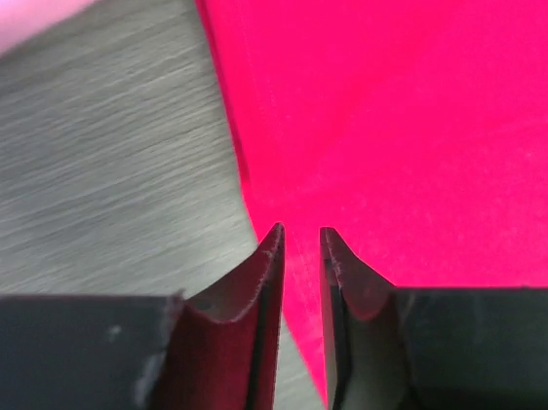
Measured along the approach axis, the fingertips are short of the red cloth at pixel (425, 98) by 86 millimeters.
